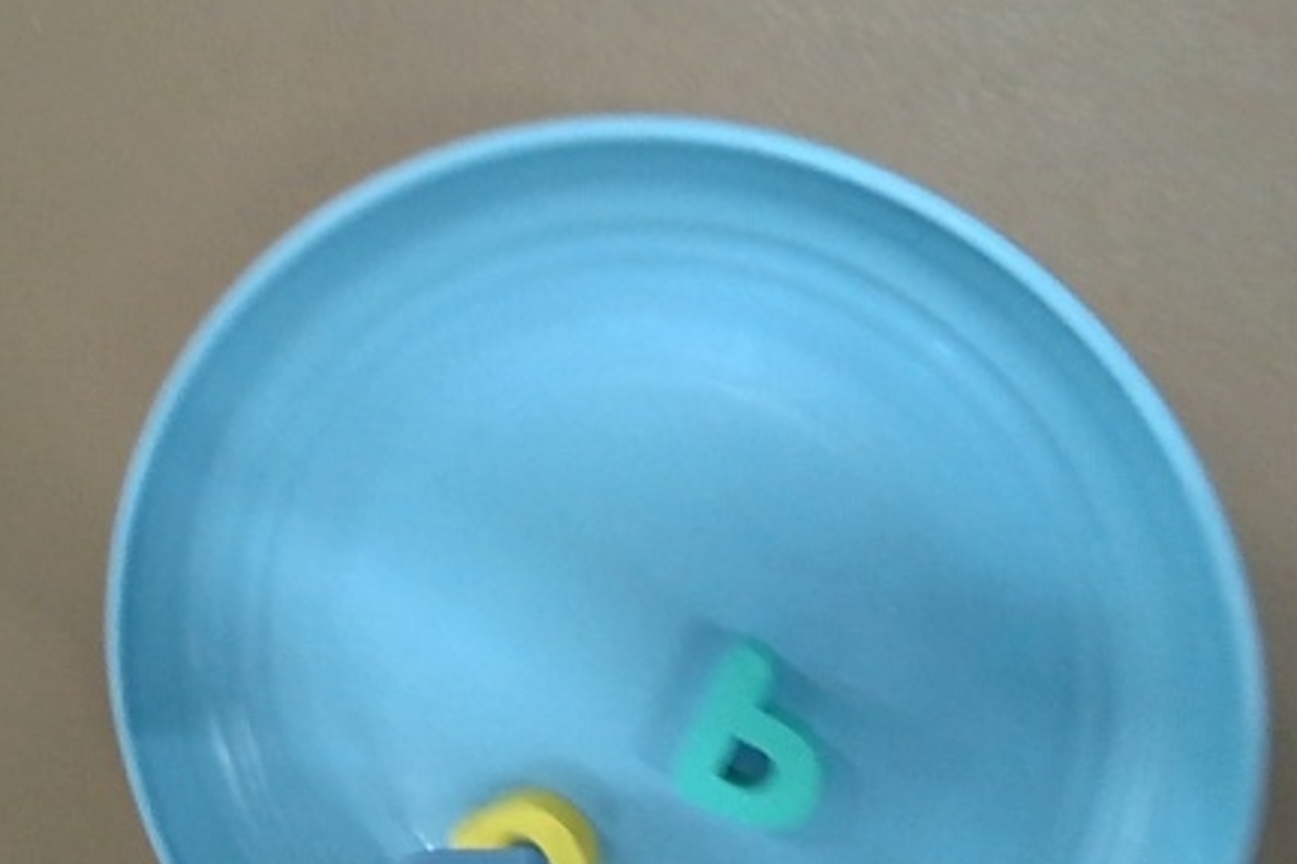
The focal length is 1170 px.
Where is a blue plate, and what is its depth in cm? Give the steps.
Pixel: (600, 401)
Endpoints: (123, 495), (1261, 730)
Size in the image = √((1261 − 123)² + (730 − 495)²) = 1162 px
True size ≈ 19.2 cm
Distance = focal length × true size ÷ size in the image = 1170 × 19.2 ÷ 1162 = 19.3 cm
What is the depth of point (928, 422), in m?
0.19
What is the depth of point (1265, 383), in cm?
18.1
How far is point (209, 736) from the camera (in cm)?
23.6
